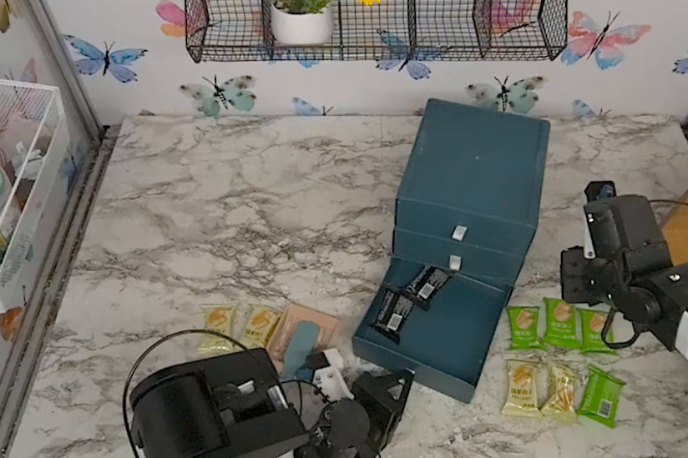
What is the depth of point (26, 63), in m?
1.053
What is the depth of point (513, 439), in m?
0.861
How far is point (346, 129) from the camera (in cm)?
123.1
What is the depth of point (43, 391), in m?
0.905
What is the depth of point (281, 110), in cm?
125.8
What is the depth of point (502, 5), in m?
1.015
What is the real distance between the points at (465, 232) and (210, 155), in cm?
56.0
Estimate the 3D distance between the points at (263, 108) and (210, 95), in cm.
10.6
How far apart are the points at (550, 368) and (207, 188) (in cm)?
65.5
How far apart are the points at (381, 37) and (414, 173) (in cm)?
36.0
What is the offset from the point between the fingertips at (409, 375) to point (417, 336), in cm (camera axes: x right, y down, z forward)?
1.7, -4.0, 6.5
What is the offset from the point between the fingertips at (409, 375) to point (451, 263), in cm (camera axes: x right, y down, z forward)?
6.1, -15.7, 1.7
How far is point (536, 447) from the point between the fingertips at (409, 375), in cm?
19.5
